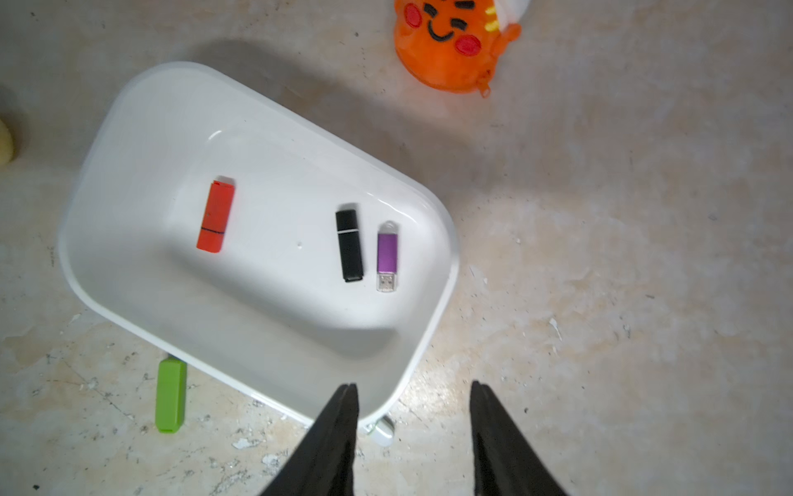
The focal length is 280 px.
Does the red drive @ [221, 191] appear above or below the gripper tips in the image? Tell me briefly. In the image, the red drive @ [221, 191] is above the gripper tips.
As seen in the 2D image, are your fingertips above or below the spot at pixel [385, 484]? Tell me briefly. The fingertips appear above the spot at pixel [385, 484] in the 2D image.
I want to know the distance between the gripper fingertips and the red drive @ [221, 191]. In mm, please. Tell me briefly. It's 227 mm.
